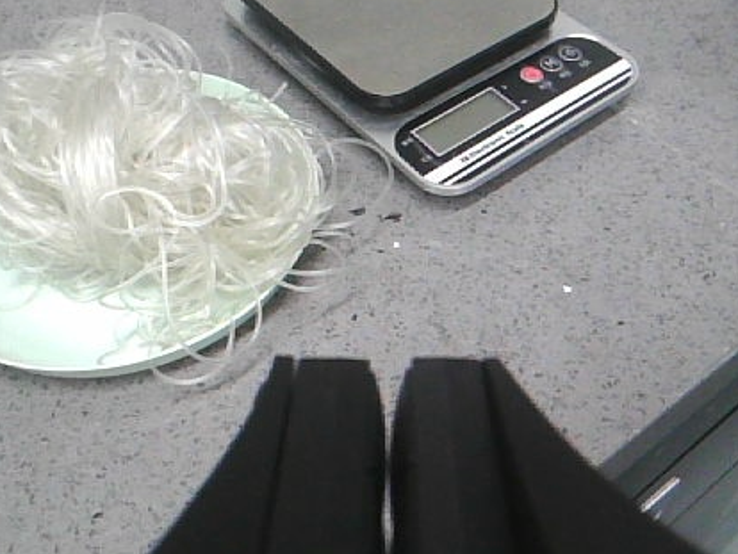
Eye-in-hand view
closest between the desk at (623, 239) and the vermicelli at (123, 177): The vermicelli.
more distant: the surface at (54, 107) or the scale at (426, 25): The scale at (426, 25).
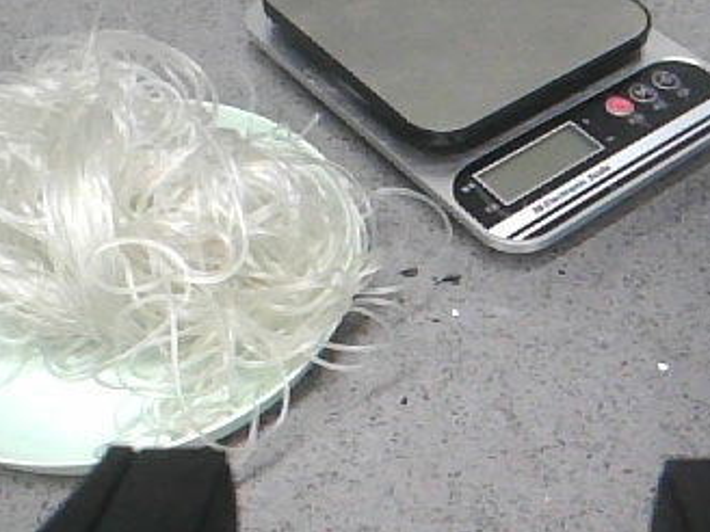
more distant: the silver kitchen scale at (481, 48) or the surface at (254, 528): The silver kitchen scale at (481, 48).
